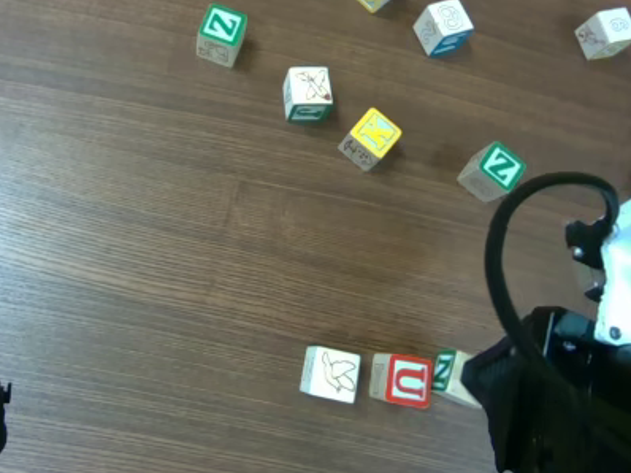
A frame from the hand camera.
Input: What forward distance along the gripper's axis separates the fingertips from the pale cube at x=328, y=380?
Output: 18 centimeters
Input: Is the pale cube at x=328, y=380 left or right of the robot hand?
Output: Right
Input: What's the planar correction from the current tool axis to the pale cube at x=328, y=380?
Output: Right by 5 centimeters / down by 17 centimeters
